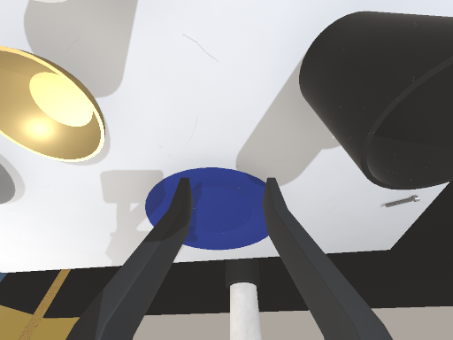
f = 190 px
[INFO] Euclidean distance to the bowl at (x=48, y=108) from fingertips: 21.2 centimetres
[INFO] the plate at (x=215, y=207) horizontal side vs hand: left
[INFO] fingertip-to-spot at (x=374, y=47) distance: 10.7 centimetres
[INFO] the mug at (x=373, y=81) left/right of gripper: right
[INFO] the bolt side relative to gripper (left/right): right
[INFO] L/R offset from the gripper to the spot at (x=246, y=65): right by 1.7 centimetres
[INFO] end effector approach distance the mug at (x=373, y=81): 2.3 centimetres
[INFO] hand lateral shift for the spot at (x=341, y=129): right by 6.6 centimetres
